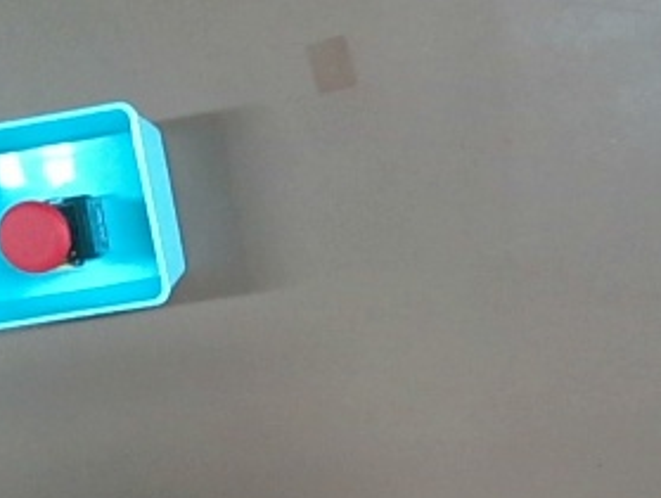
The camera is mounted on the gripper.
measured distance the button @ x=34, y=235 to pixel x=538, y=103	294 millimetres
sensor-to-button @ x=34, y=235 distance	494 millimetres
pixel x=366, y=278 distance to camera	560 millimetres
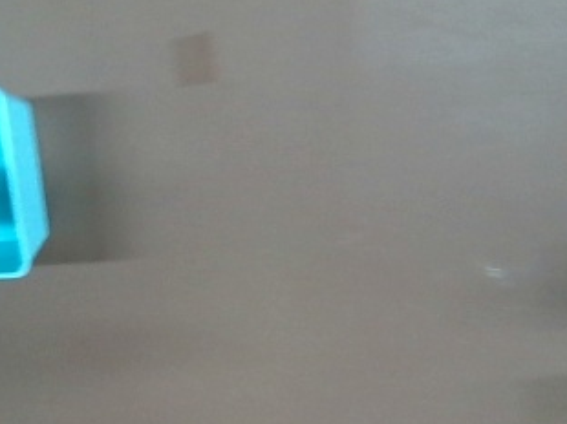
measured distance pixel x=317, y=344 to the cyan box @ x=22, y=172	227 millimetres
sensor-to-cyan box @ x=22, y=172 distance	418 millimetres
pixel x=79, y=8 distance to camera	451 millimetres
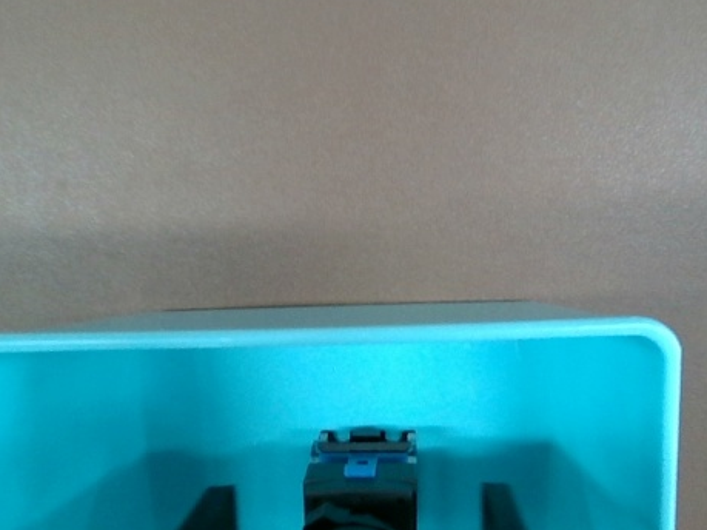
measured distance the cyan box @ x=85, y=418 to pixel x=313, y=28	124 millimetres
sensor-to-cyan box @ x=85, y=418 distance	160 millimetres
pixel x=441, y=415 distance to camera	180 millimetres
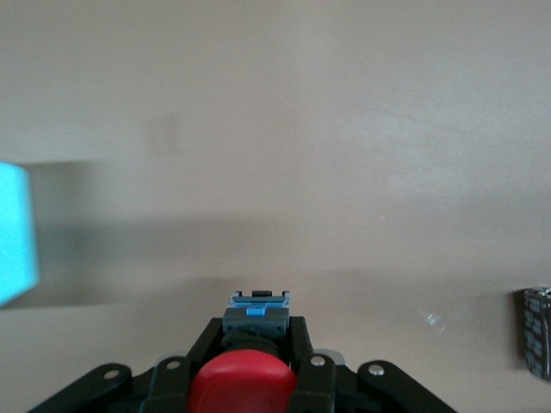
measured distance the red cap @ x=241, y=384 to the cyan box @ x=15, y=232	215 millimetres
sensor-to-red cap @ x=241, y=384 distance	107 millimetres
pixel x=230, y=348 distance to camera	126 millimetres
